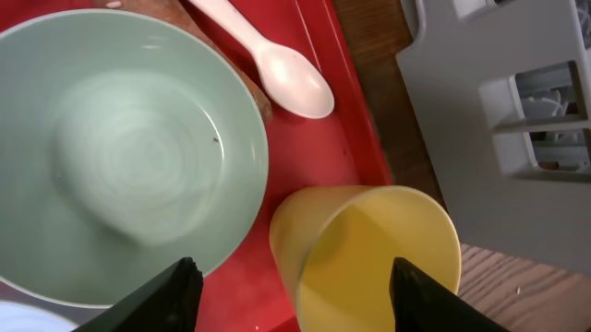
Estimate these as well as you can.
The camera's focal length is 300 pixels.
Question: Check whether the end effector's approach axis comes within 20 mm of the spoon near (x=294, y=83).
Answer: no

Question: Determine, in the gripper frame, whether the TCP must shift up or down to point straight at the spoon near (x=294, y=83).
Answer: up

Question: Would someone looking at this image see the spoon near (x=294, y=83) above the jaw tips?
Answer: yes

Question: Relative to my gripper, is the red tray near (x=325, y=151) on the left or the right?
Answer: right

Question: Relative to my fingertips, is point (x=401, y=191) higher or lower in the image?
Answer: higher

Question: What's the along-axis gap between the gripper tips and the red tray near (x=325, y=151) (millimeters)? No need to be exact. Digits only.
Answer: 112

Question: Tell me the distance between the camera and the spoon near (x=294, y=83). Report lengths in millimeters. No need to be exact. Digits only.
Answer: 177

